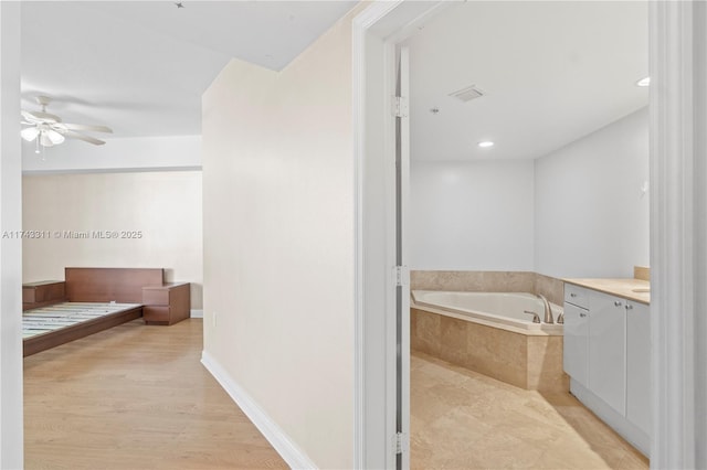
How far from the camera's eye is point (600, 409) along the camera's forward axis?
8.32ft

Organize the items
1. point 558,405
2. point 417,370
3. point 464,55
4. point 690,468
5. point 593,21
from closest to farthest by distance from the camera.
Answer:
point 690,468, point 593,21, point 464,55, point 558,405, point 417,370

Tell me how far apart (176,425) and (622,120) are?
13.8 feet

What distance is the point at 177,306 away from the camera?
5527 mm

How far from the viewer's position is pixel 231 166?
9.59 feet

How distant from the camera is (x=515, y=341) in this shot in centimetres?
309

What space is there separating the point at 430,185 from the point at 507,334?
8.27 feet

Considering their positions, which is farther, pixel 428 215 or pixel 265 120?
pixel 428 215

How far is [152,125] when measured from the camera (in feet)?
14.2

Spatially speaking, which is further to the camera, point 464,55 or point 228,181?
point 228,181

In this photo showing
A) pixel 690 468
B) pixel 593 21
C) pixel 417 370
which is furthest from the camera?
pixel 417 370

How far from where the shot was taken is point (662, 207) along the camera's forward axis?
65 cm

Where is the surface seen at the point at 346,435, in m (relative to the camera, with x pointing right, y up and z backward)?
(-0.03, -0.89, -1.62)

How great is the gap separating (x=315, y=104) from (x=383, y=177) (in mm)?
593

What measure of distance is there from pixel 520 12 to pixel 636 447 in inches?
99.4

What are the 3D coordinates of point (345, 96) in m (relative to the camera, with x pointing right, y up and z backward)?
(-0.04, 0.61, -1.62)

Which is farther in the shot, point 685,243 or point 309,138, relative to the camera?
point 309,138

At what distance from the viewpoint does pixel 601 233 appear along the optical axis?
3428 mm

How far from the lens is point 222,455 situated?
2098 mm

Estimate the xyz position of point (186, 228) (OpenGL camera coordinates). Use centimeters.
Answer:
(-277, 10, -607)

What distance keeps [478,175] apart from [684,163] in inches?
181

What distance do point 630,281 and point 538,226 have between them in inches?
78.2

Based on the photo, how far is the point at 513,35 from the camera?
185 cm
